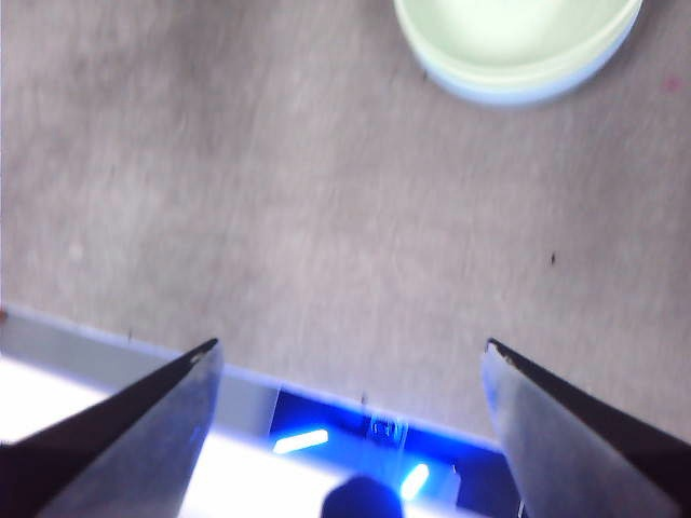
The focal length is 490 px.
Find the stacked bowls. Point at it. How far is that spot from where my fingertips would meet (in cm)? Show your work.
Where the fingertips would meet: pixel (353, 351), depth ~ 13.4 cm
Stacked bowls: pixel (518, 43), depth ~ 33.0 cm
Ahead = object depth - fingertip depth = 33.0 - 13.4 = 19.6 cm
Right of the fingertips ~ 11.1 cm
Down from the fingertips ~ -17.0 cm
Straight-line distance = sqrt(ahead**2 + right**2 + down**2) = sqrt(19.6**2 + 11.1**2 + (-17.0)**2) = 28.2 cm
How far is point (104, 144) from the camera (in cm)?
46.7
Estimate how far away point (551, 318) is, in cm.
31.4
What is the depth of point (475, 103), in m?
0.349
